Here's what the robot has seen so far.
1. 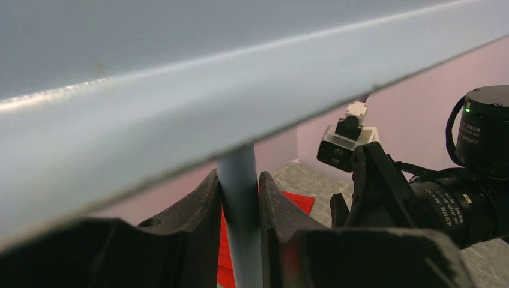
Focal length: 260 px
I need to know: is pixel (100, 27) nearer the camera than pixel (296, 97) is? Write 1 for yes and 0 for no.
1
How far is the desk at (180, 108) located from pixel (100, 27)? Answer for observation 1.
3.4 cm
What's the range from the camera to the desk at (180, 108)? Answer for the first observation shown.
9.1 cm
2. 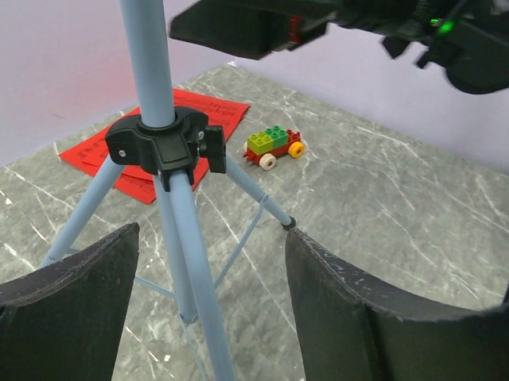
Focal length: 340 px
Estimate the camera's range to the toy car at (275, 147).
58.7 cm
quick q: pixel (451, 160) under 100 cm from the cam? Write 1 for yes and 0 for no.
1
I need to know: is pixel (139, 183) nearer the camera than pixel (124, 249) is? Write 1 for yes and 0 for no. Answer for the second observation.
0
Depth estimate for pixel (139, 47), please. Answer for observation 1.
8.6 cm
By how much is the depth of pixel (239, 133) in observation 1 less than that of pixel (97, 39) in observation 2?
50.5 cm
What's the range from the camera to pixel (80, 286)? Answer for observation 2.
8.5 cm
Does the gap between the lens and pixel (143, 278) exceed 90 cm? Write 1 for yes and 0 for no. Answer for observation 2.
0
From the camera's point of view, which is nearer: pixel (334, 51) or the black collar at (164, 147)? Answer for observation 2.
The black collar at (164, 147)
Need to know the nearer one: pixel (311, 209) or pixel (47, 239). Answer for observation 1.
Pixel (47, 239)
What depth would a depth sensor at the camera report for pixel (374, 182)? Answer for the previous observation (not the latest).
18.4 cm
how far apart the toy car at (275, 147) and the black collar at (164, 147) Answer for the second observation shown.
40.3 cm
